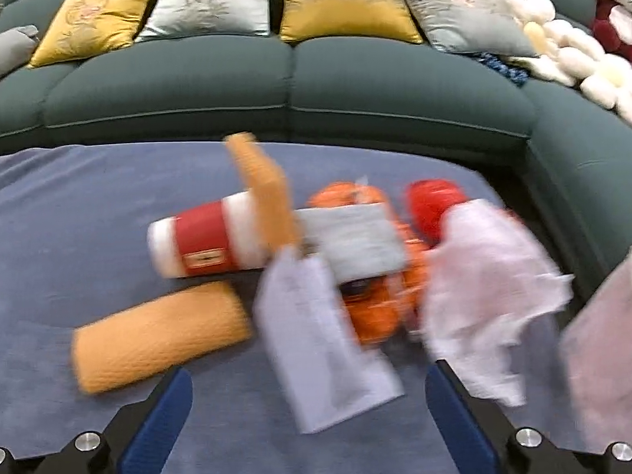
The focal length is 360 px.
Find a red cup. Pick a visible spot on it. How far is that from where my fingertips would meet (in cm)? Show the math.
Where the fingertips would meet: at (305, 362), depth ~ 13.1 cm
Red cup: at (214, 237), depth ~ 27.5 cm
Forward = object depth - fingertip depth = 27.5 - 13.1 = 14.4 cm
Right of the fingertips ~ -7.0 cm
Down from the fingertips ~ -5.8 cm
Total distance = sqrt(forward**2 + right**2 + down**2) = sqrt(14.4**2 + (-7.0)**2 + (-5.8)**2) = 17.0 cm
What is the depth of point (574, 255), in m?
0.712
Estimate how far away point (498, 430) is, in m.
0.075
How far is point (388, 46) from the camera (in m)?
0.894
